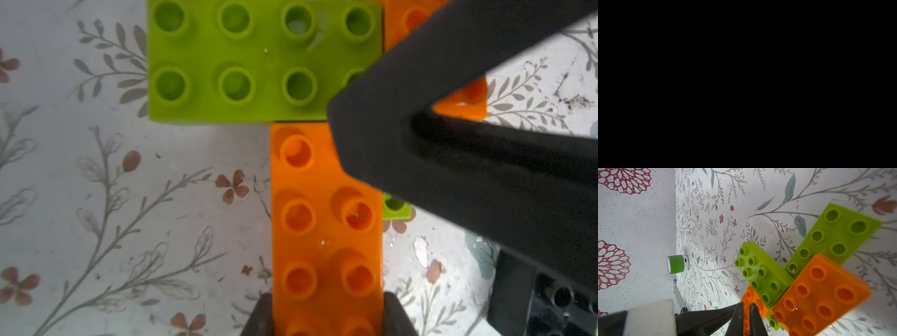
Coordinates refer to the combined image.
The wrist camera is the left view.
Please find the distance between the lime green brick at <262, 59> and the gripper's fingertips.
about 7.7 cm
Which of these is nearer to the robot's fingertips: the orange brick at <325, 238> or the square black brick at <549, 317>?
the orange brick
